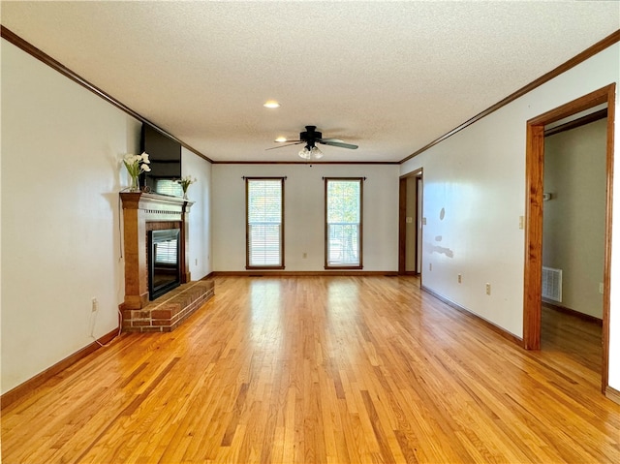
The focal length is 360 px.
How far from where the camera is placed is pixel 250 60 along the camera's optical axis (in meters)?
2.75

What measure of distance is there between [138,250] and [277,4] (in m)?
2.98

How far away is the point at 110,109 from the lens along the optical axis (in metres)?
3.66

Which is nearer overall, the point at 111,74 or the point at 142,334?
the point at 111,74

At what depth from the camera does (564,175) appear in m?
4.78

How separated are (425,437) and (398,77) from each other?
270cm

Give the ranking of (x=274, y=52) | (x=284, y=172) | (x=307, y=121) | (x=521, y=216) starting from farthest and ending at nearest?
(x=284, y=172) → (x=307, y=121) → (x=521, y=216) → (x=274, y=52)

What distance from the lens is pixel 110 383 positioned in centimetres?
267

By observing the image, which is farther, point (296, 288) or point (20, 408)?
point (296, 288)

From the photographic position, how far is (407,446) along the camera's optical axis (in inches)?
75.1

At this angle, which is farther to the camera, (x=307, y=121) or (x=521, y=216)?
(x=307, y=121)

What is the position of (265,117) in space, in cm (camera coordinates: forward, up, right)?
(428, 137, -53)

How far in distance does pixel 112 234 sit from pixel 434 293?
15.3 feet

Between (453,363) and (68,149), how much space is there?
3.69 metres

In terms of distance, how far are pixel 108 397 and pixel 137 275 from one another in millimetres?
1748

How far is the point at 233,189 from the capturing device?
777 centimetres

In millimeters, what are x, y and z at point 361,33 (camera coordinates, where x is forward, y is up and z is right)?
(2344, 1300, 339)

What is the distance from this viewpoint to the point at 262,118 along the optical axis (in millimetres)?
4324

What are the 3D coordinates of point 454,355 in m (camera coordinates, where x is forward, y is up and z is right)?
(3.22, -1.11, 1.30)

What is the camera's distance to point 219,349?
3.36 m

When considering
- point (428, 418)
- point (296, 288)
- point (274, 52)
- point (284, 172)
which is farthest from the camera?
point (284, 172)

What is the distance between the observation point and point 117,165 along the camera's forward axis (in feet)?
12.4

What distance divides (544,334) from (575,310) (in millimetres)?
1154
